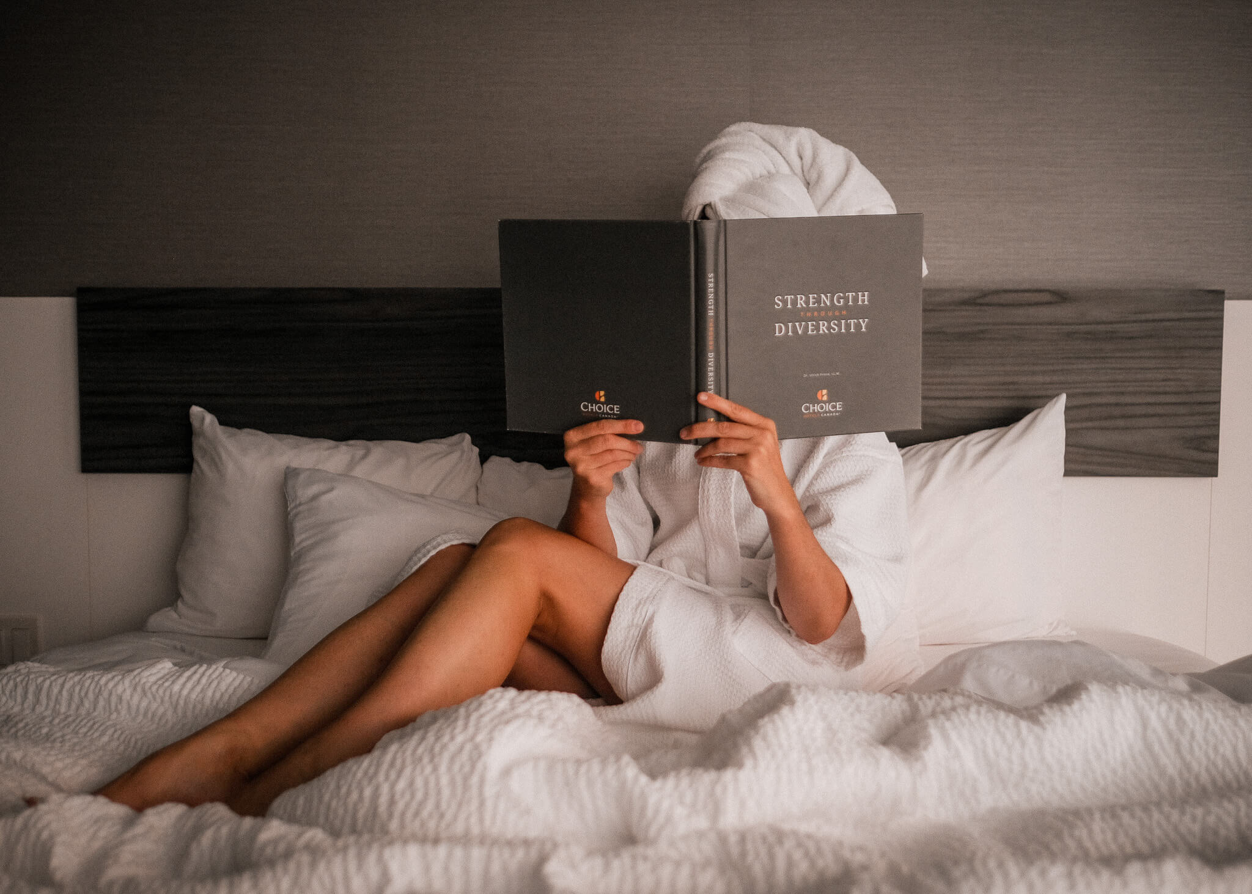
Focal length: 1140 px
Give me the depth of the white towel wrapped on head. Give it in m. The white towel wrapped on head sits about 1.55 m away.
Give me the depth of the open hardcover book. Give it in m. The open hardcover book sits about 1.21 m away.
Give me the depth of the white pillow @ 258,515. Give it in m. The white pillow @ 258,515 sits about 1.67 m away.
How much does the open hardcover book measure along its longest side, in m? About 0.45 m.
